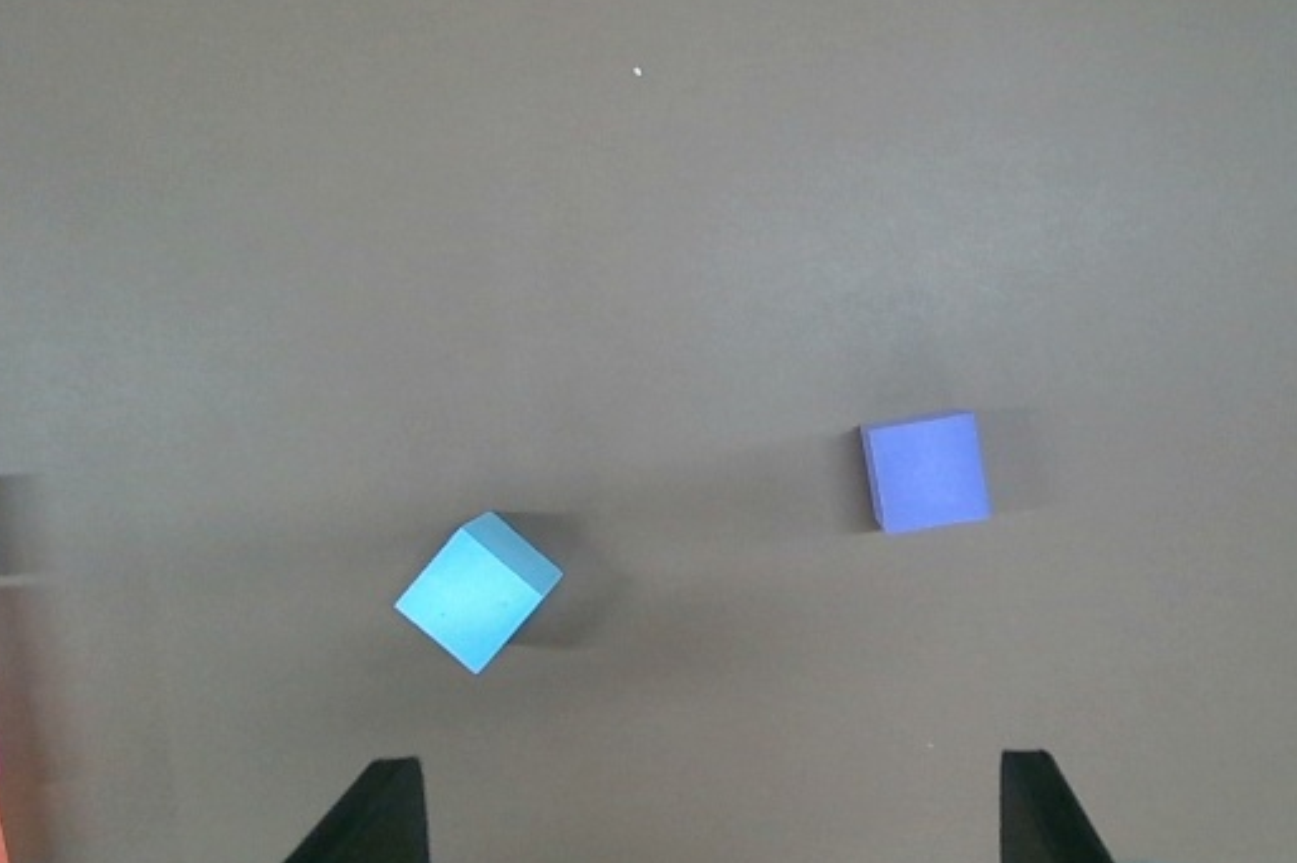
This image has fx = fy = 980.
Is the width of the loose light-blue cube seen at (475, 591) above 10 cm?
Nope
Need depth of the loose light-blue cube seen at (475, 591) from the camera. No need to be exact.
21 in
